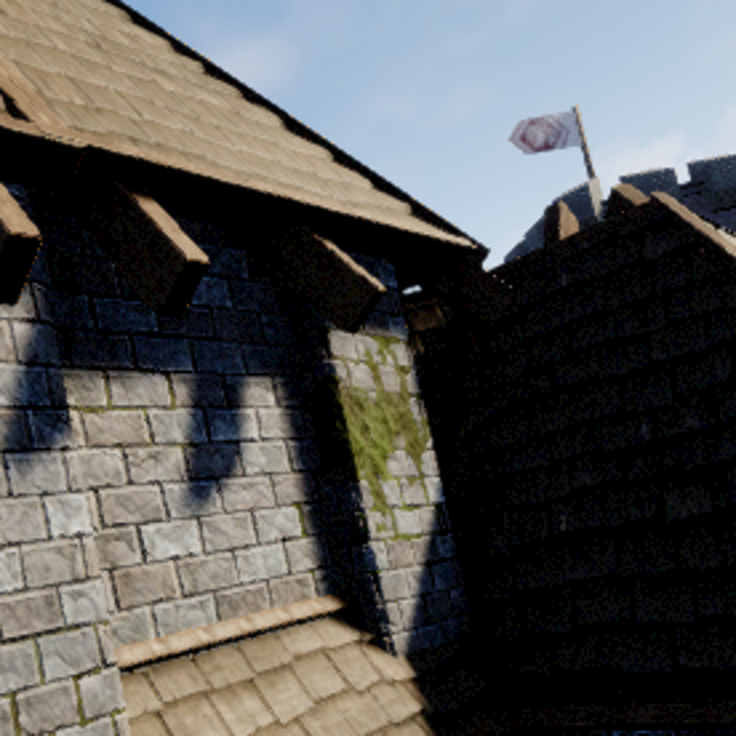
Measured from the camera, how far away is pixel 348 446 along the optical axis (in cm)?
508

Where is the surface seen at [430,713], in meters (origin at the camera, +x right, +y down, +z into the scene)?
(0.34, 1.91, 4.59)

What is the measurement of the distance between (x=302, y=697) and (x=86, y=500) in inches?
58.3

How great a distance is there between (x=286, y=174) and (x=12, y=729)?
135 inches

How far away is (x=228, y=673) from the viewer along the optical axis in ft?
12.8

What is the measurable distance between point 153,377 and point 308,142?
8.29ft

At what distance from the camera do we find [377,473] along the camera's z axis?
5.21 m

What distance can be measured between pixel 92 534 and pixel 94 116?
196cm

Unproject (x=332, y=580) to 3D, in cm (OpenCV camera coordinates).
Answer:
(-22, 125, 490)

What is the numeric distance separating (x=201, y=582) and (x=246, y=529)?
0.47 m

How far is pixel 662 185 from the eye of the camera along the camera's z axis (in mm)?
35186

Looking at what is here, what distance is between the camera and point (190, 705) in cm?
362

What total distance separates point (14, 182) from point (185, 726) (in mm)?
2491

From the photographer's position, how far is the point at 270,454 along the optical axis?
4802 mm

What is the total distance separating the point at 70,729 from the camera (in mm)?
3003

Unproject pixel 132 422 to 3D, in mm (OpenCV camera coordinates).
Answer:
(-1154, 272, 4043)

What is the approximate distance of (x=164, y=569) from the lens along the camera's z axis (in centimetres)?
391

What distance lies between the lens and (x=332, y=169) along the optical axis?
587 centimetres
